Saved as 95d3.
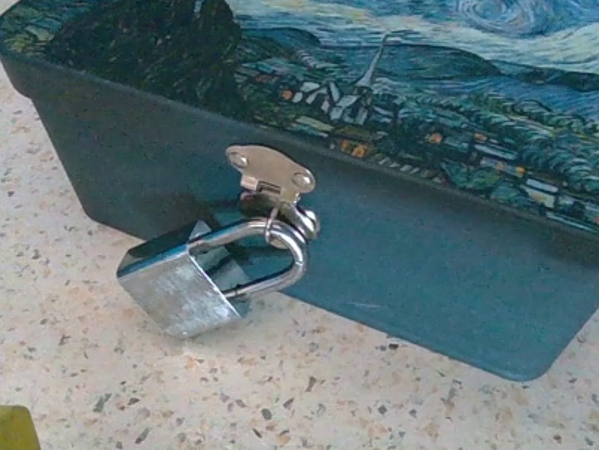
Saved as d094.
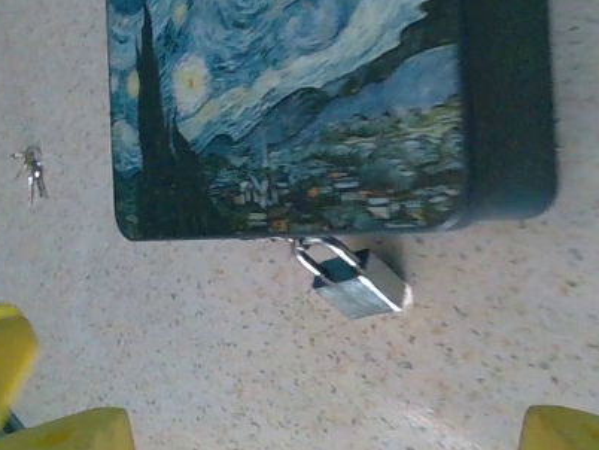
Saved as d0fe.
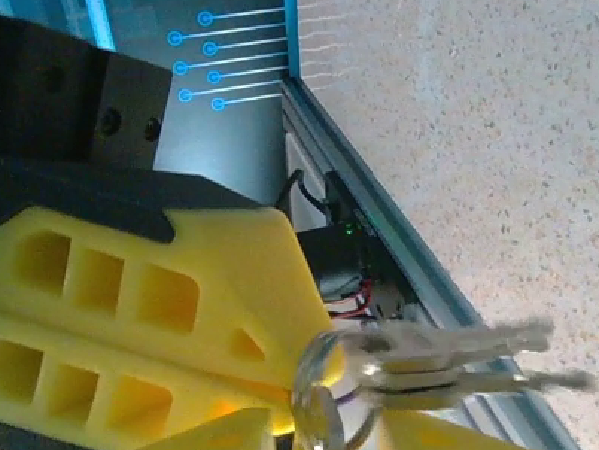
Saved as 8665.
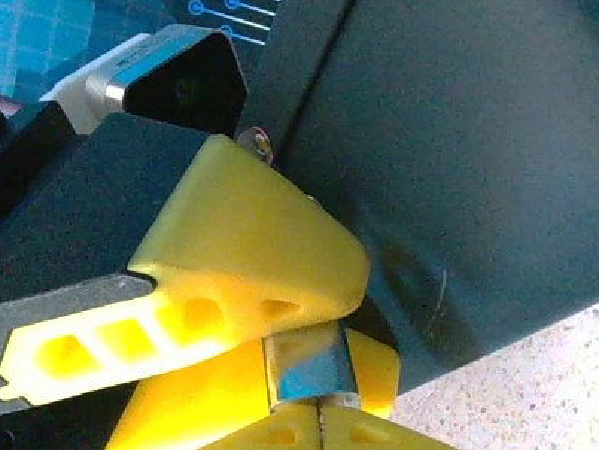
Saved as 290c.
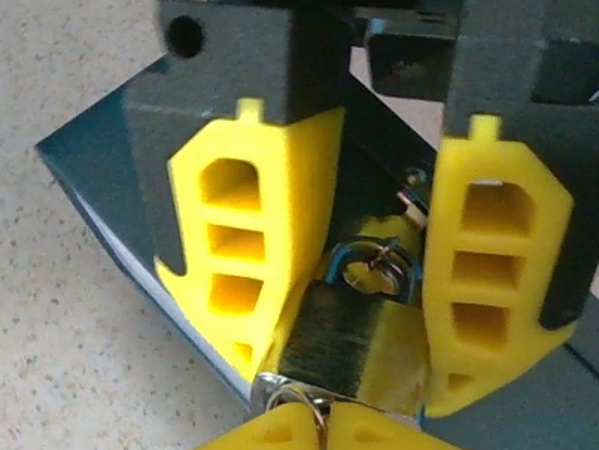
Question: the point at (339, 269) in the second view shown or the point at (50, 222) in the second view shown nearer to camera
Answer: That's the point at (339, 269) in the second view shown.

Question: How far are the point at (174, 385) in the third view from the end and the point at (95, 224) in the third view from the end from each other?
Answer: Close to 3.0 centimetres.

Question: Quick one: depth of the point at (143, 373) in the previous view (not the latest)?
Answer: Approximately 10.3 centimetres.

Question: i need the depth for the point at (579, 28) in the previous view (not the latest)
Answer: Roughly 6.6 centimetres.

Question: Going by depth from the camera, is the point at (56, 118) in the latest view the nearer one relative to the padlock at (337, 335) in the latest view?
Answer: No.

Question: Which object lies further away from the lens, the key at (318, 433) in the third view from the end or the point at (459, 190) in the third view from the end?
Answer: The point at (459, 190) in the third view from the end is further.

